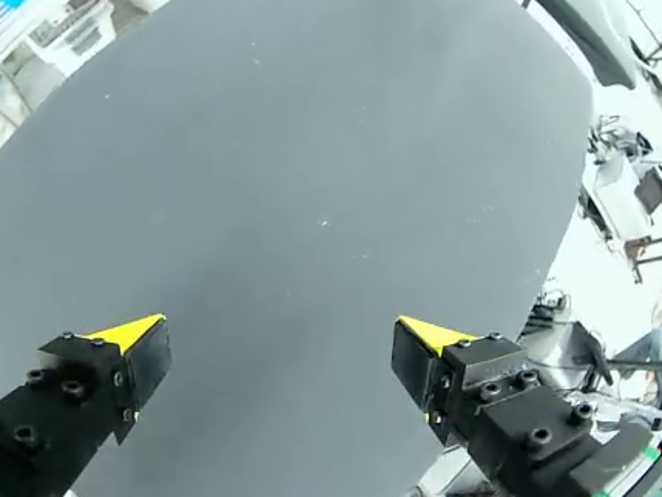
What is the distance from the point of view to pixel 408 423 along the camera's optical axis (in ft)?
1.111

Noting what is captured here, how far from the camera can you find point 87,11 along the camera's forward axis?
0.624m

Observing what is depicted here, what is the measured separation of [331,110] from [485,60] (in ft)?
1.038

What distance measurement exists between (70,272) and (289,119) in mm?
314

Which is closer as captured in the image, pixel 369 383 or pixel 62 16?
pixel 369 383

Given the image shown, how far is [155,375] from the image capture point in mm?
94

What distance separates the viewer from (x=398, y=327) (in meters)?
0.117

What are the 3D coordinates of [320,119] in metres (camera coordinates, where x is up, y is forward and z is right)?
(0.151, 0.365, -0.010)

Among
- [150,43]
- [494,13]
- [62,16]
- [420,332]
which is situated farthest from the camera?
[62,16]

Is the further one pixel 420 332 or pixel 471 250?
pixel 471 250

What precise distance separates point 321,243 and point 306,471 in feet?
0.861

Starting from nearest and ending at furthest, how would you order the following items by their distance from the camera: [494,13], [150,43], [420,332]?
[420,332]
[150,43]
[494,13]

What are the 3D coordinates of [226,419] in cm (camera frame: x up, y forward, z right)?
(-18.3, 29.9, -10.2)

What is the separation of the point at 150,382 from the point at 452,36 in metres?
0.593

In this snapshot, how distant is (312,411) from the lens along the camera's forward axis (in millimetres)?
319

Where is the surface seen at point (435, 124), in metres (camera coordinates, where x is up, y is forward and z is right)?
(0.160, 0.399, 0.145)

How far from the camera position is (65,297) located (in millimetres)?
275

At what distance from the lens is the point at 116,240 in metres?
0.298

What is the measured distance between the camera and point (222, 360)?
0.307 meters

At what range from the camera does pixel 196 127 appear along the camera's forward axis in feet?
1.093

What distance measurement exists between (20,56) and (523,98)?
1.801 meters

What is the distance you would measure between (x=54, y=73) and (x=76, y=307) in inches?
48.82

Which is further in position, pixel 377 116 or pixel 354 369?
pixel 377 116
